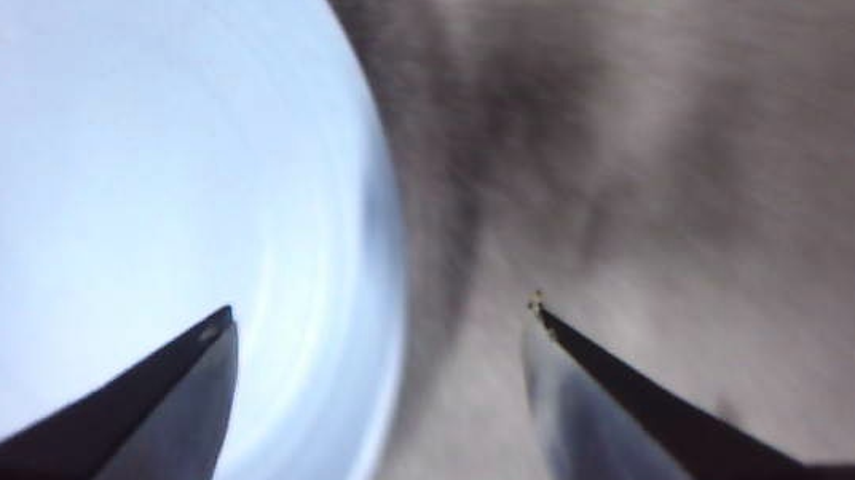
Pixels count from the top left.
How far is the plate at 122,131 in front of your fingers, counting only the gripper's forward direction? 8.2 centimetres
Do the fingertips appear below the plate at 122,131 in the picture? Yes
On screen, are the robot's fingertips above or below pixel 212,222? Below
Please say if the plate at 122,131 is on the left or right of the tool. Left
